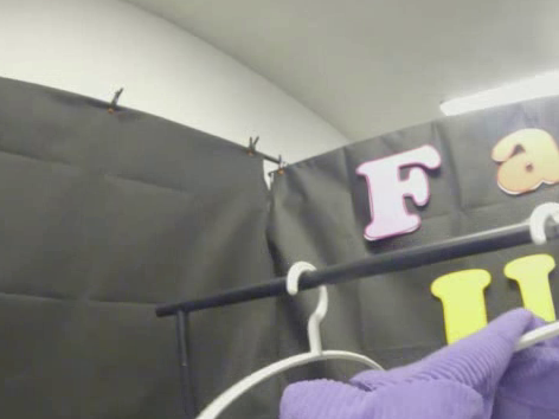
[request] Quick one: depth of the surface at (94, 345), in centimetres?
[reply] 74 cm from the camera.
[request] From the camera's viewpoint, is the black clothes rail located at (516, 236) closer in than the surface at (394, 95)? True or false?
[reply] True
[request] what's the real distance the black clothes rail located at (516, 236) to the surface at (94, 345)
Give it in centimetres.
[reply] It comes to 85 cm.
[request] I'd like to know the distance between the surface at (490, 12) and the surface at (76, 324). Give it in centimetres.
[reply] ~255 cm
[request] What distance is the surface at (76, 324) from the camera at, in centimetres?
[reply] Roughly 74 cm from the viewpoint.
